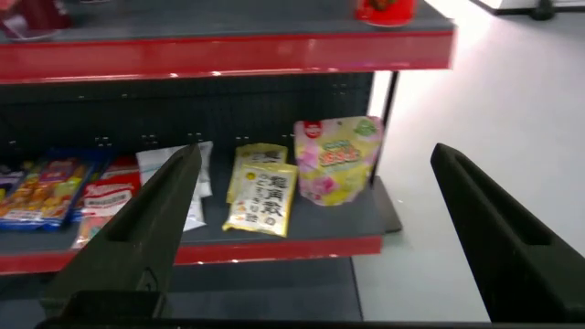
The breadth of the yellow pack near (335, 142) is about 0.17 meters.
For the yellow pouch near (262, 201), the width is 0.12 meters.
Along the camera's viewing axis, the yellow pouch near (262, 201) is 0.66 meters out.
